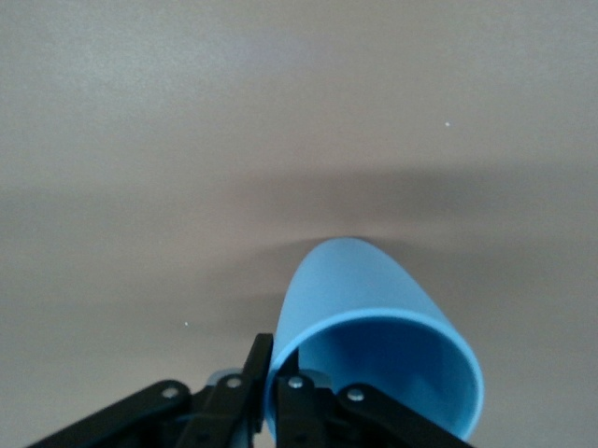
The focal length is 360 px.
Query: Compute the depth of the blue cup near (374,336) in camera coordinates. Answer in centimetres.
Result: 21.2 cm
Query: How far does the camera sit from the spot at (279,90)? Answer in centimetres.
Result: 19.6 cm
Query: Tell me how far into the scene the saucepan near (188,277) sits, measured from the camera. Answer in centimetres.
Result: I can't see the saucepan here.
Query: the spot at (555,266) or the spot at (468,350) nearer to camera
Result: The spot at (468,350)
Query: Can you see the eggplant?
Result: No
